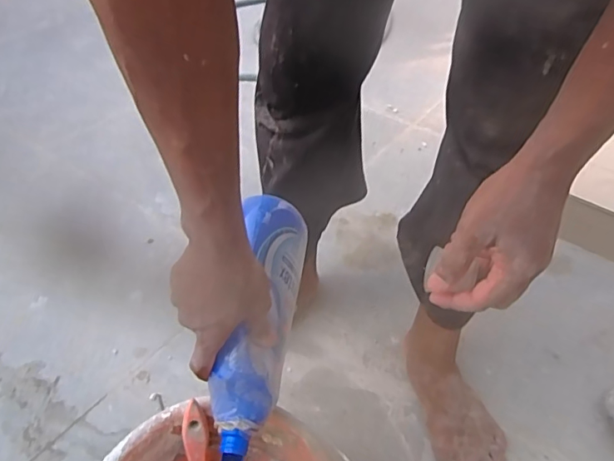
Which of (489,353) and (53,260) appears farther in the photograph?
(53,260)

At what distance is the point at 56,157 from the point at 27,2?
90.1 cm

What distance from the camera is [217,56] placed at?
0.323 m

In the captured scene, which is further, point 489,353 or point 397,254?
point 397,254

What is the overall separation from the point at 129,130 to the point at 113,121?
0.056 metres

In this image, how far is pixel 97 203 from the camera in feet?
3.146

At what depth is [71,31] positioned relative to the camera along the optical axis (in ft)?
4.938

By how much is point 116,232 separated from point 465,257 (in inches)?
28.01

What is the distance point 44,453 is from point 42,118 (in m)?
0.823

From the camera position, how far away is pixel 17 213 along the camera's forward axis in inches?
36.80

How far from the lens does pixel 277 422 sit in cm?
48.9

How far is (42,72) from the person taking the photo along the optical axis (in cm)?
133.7

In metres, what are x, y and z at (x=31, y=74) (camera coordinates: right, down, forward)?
(-0.736, -0.413, 1.330)

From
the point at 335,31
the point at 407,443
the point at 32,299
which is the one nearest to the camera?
the point at 335,31

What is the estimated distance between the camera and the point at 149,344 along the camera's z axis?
2.377ft

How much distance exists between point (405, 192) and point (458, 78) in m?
0.513

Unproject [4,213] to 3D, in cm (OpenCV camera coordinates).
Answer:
(-57.8, -3.1, 93.5)

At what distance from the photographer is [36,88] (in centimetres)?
126.7

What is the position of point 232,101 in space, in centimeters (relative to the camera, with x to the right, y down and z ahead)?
(-5.1, -8.8, 34.3)

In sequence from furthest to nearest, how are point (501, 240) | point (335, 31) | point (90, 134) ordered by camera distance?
point (90, 134)
point (335, 31)
point (501, 240)

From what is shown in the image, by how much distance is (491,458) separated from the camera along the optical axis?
60.2 centimetres

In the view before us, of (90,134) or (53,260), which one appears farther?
(90,134)

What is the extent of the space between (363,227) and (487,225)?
56.8cm
